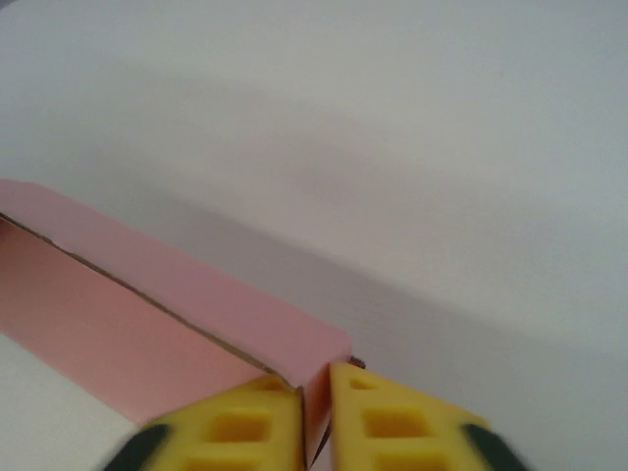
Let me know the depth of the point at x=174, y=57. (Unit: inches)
14.6 in

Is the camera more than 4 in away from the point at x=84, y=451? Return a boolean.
True

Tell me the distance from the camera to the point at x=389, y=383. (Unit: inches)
3.2 in

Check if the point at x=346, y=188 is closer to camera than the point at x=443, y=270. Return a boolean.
False

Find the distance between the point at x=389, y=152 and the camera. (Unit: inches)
10.7 in

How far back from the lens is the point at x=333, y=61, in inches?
13.3 in

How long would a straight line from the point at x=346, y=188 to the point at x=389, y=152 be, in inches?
1.7 in

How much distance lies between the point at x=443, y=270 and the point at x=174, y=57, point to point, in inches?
12.8 in

